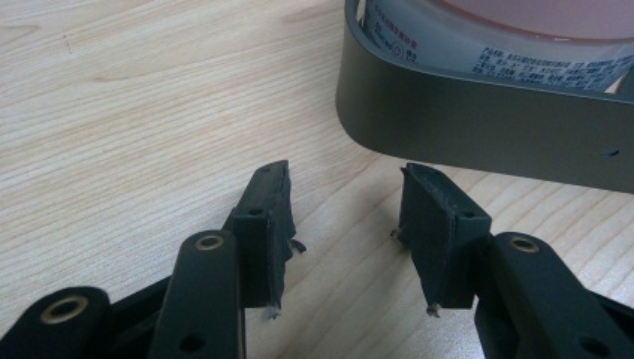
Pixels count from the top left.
Q1. What's the range from the camera to the spot at pixel (422, 265), in cm?
A1. 8.2

Q2. Camera-to-spot at pixel (411, 219) range, in cm?
A2. 8.9

Q3. Tell me which of the spot at pixel (479, 310) and the spot at pixel (174, 124) sits nearer to the lens.
A3. spot at pixel (479, 310)

Q4. The spot at pixel (160, 69) nearer to the lens than the spot at pixel (8, 177)?
A4. no

Q5. please estimate depth for the spot at pixel (343, 157)
Give it in cm.
A5. 12.4

